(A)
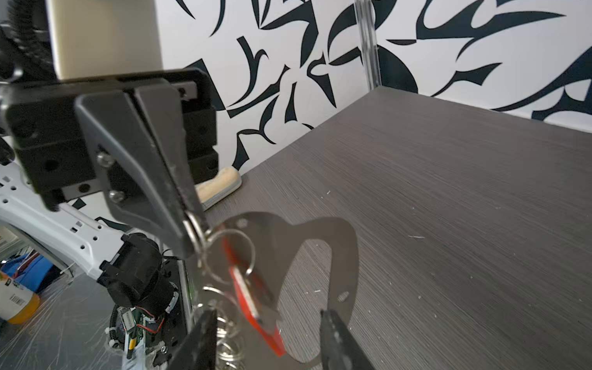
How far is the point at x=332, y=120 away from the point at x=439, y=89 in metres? Between the point at x=332, y=120 and the point at x=439, y=89, the distance is 0.278 metres.
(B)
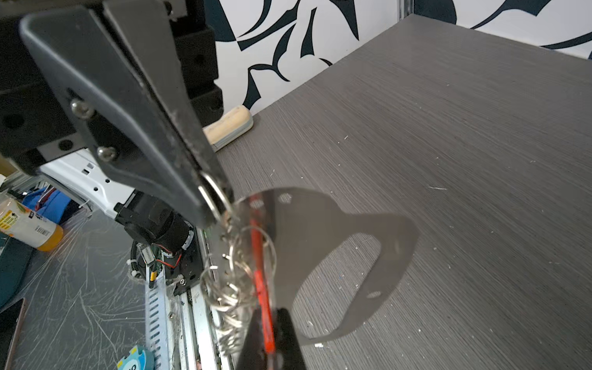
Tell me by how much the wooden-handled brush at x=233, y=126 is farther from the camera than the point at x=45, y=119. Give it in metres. The front-to-back separation from the point at x=45, y=119 back to the wooden-handled brush at x=233, y=126 is 0.524 metres.
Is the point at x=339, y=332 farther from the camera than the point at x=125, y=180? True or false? true
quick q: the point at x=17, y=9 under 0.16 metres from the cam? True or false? true
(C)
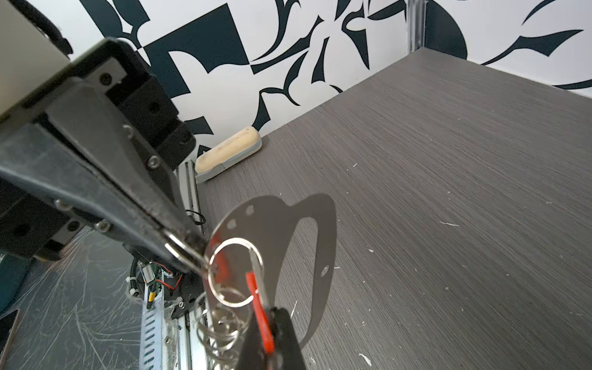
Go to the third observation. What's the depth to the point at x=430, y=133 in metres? Looking through the camera, the point at x=430, y=133 is about 0.535 metres away.
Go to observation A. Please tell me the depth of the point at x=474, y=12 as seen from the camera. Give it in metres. The distance from the camera to the point at x=474, y=12 comes out to 0.553 metres.
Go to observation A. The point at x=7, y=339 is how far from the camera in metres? The picture puts the point at x=7, y=339 at a depth of 0.533 metres.
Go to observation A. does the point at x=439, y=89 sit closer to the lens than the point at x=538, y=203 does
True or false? false
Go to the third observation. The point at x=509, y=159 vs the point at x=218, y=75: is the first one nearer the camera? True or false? true
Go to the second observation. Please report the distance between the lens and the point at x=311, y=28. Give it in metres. Judging by eye, the point at x=311, y=28 is 0.691 metres from the camera.
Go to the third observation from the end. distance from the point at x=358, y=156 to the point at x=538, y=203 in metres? The point at x=358, y=156 and the point at x=538, y=203 are 0.302 metres apart.
